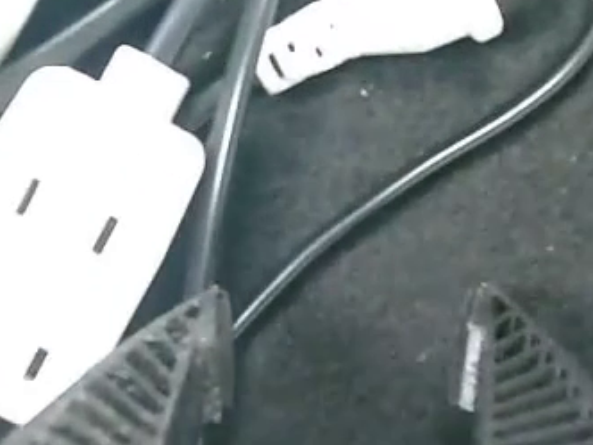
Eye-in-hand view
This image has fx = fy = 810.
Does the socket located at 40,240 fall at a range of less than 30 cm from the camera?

Yes

